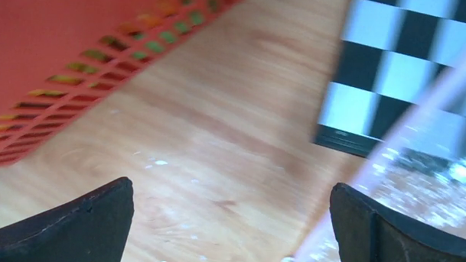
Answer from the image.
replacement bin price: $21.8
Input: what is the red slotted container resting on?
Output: the red slotted container is on a light wood-look surface.
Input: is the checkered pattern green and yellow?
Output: no, it's black and white
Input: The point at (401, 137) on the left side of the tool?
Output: No
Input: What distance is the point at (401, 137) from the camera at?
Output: 26.0 centimeters
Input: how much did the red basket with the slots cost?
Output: can't tell from the photo
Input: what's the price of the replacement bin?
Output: $21.8
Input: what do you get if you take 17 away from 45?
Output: 45 minus 17 is 28.
